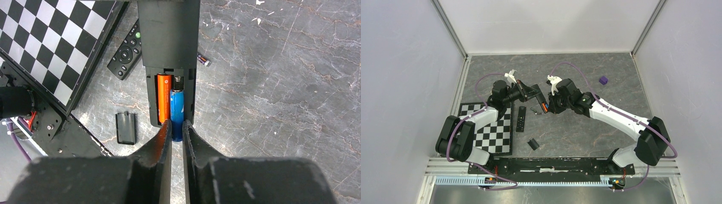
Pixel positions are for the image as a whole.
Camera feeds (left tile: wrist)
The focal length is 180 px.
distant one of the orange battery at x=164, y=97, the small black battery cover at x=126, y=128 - The small black battery cover
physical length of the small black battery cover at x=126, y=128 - 6 cm
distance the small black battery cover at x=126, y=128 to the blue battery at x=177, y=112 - 22 cm
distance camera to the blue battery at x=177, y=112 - 13 cm
